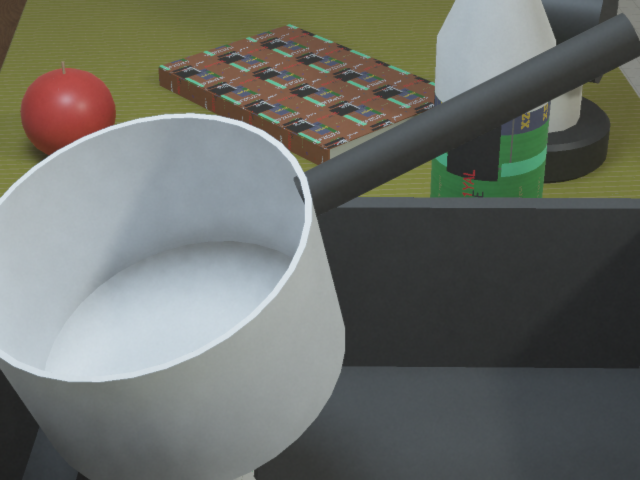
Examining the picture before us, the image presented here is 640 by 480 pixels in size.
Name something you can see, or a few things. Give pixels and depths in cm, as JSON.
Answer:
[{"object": "book", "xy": [300, 90], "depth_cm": 117.9}]

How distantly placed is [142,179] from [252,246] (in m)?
0.072

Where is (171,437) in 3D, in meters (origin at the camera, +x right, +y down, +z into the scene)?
(-0.067, 0.089, 0.587)

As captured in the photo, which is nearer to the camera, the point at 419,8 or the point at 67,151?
the point at 67,151

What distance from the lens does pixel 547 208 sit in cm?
77.7

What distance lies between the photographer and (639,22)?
12.364 feet

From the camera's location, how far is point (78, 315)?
71.1cm

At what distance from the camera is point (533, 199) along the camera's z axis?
0.787 metres

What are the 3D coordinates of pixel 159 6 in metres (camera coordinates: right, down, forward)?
(-0.176, -0.257, 1.428)

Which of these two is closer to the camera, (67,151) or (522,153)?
(67,151)

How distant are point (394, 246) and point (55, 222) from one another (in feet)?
0.706

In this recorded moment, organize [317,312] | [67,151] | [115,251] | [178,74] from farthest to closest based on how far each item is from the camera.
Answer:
[178,74]
[115,251]
[67,151]
[317,312]

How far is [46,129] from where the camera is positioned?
41.90 inches

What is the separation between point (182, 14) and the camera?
1.406m

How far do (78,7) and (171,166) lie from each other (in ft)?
2.593

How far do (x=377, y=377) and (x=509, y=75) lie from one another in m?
0.282

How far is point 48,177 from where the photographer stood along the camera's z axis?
667mm

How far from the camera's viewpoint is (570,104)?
1.060 meters
